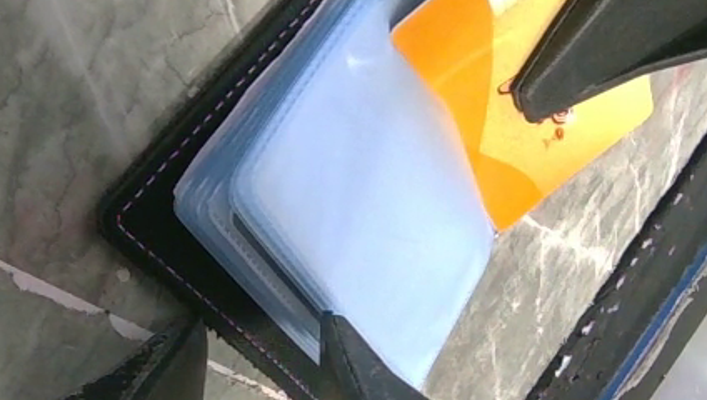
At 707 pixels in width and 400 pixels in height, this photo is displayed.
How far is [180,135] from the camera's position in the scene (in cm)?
12.8

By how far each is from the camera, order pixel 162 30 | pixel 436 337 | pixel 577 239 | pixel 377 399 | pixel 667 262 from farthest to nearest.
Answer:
pixel 667 262 → pixel 577 239 → pixel 436 337 → pixel 162 30 → pixel 377 399

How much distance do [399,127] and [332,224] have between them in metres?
0.025

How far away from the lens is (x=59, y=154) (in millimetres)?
114

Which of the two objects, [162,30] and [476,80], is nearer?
[162,30]

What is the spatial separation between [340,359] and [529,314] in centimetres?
15.8

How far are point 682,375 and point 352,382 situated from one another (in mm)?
365

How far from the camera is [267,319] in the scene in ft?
0.501

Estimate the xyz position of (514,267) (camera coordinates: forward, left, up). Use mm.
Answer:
(235, -51, -22)

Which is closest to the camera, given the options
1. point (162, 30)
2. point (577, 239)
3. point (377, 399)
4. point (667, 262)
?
point (377, 399)

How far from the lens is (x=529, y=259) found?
240mm

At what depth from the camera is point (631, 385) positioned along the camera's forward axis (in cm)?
34.6

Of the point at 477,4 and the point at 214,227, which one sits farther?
the point at 477,4

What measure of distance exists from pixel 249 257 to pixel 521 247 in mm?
123

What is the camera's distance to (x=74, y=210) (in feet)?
0.392

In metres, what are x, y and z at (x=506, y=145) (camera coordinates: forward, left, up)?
(0.180, -0.036, 0.013)

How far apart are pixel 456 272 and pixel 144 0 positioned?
0.102 metres

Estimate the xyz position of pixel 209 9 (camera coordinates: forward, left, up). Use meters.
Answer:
(0.124, 0.025, 0.033)

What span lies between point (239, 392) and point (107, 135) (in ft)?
0.247

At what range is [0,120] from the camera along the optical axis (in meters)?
0.106

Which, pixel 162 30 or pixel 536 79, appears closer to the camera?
pixel 162 30

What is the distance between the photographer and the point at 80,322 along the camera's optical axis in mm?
129

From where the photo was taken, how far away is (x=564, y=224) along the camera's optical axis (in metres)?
0.247
